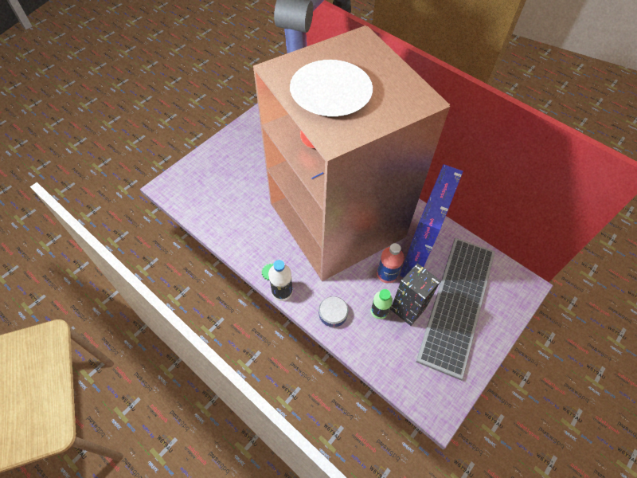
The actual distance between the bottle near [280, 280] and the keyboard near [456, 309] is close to 0.5 metres.
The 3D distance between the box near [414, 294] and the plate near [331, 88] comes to 0.6 metres.
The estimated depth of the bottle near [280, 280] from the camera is 1.3 metres.
